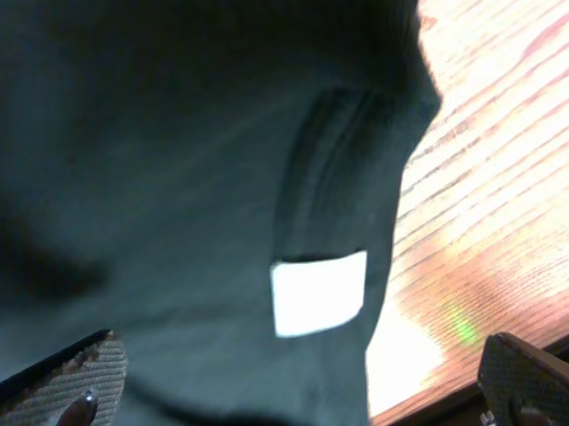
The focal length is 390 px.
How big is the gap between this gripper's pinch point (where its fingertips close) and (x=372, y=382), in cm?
15.9

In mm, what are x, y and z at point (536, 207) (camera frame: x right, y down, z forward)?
(116, -2, 170)

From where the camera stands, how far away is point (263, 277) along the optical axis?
0.467ft

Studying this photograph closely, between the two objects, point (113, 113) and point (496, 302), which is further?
point (496, 302)

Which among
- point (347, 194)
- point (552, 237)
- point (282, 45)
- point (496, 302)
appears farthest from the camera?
point (496, 302)

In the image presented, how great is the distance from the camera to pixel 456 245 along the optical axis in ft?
0.574

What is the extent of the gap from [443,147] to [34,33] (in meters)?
0.135

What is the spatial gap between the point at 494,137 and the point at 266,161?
9.1 centimetres

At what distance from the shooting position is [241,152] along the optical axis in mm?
123

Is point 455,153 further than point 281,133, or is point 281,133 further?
point 455,153

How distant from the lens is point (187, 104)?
11.4 centimetres

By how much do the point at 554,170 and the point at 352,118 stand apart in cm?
10.4

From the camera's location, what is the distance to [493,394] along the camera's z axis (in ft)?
0.288

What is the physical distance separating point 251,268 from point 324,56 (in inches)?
2.99

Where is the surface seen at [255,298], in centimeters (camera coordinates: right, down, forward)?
(-1.1, 3.2, 14.6)

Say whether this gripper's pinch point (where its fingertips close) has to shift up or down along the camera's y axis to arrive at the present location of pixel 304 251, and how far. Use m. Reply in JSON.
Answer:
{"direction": "up", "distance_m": 0.021}

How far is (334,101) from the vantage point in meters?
0.116

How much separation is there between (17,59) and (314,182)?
89 millimetres

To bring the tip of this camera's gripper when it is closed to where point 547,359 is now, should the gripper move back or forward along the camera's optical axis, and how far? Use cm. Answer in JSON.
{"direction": "back", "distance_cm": 2.2}

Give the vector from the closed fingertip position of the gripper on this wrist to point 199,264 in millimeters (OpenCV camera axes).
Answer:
(-34, -16, 44)

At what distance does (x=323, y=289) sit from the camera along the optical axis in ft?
0.467

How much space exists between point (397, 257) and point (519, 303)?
93mm

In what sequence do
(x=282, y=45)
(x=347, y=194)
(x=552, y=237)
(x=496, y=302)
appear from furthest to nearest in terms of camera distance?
(x=496, y=302), (x=552, y=237), (x=347, y=194), (x=282, y=45)

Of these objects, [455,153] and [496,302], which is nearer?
[455,153]

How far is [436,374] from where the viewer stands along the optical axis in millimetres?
236

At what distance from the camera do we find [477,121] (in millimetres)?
140

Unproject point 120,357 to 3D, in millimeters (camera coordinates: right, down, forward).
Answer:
(-40, 36, 97)
